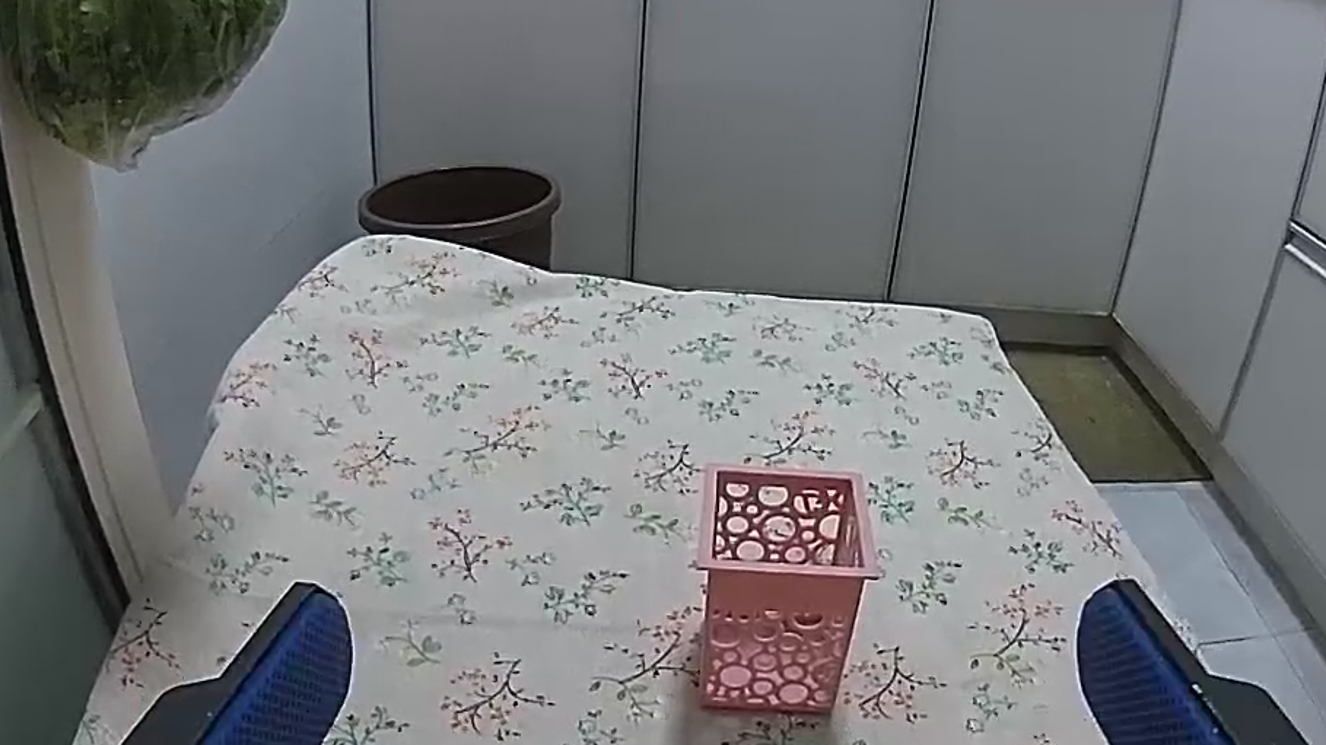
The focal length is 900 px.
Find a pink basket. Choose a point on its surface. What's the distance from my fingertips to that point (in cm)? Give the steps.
Where the fingertips would meet: pixel (718, 579), depth ≈ 13.1 cm
Pink basket: pixel (804, 573), depth ≈ 36.8 cm
Forward = object depth - fingertip depth = 36.8 - 13.1 = 23.7 cm
Right of the fingertips ≈ 3.5 cm
Down from the fingertips ≈ 6.1 cm
Distance = sqrt(forward^2 + right^2 + down^2) = sqrt(23.7^2 + 3.5^2 + 6.1^2) = 24.7 cm
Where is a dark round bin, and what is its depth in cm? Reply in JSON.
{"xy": [503, 225], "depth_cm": 99.9}
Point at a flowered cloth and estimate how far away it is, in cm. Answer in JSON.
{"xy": [464, 441], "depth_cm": 59.1}
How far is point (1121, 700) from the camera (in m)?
0.099
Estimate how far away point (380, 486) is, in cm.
53.6
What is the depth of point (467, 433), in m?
0.598
